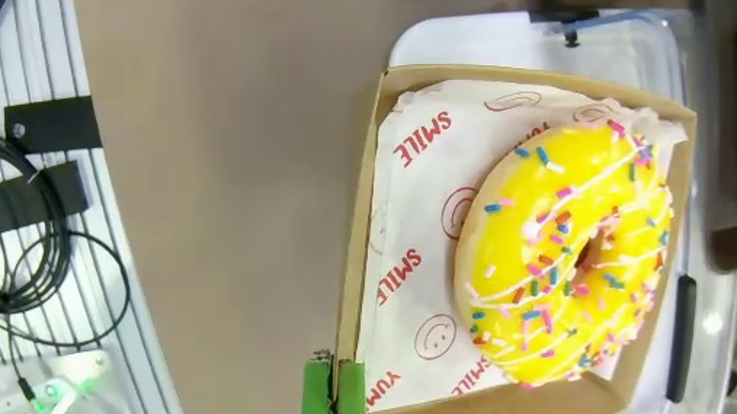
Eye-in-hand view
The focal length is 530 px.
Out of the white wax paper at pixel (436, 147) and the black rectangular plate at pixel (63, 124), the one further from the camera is the black rectangular plate.
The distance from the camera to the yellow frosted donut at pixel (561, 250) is 0.144 m.
